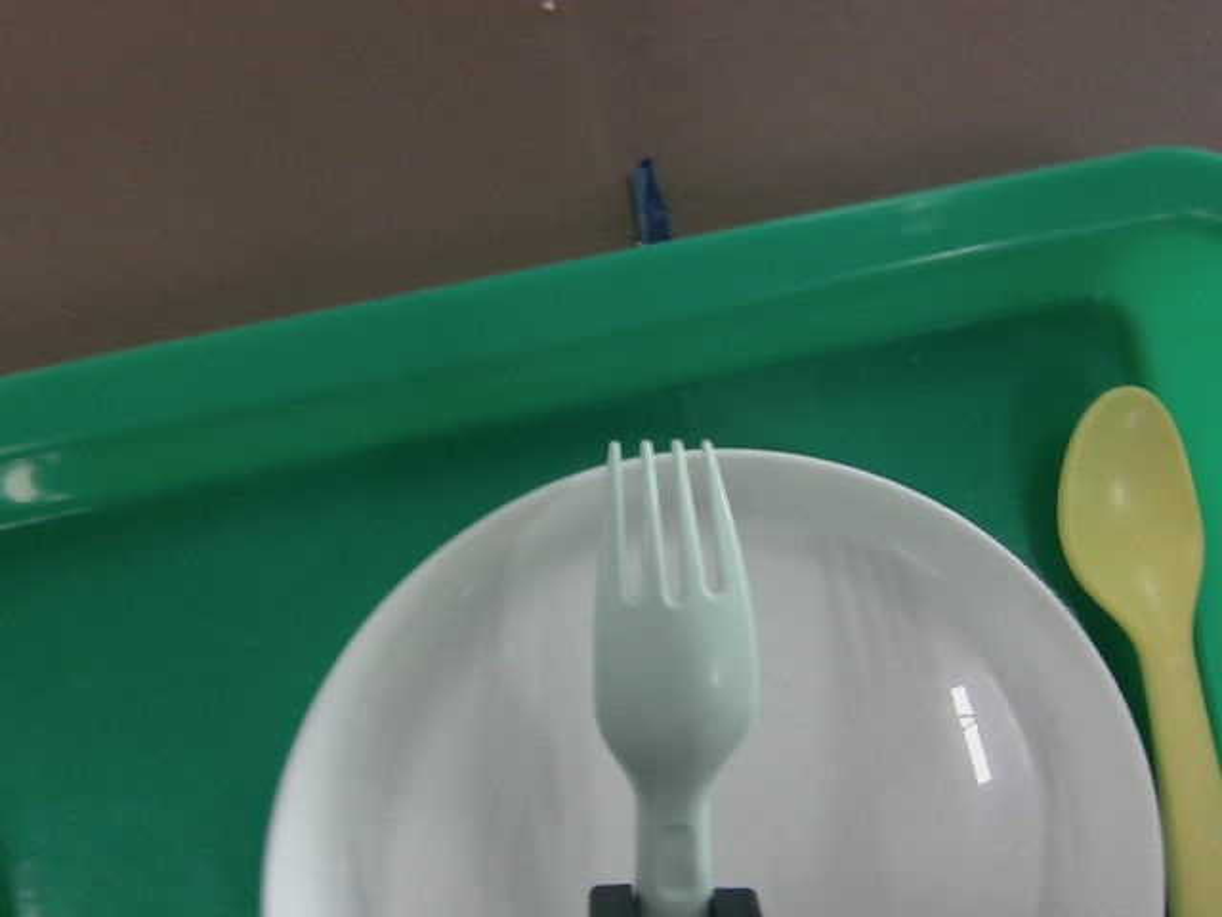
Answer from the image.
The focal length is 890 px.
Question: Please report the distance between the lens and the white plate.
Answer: about 191 mm

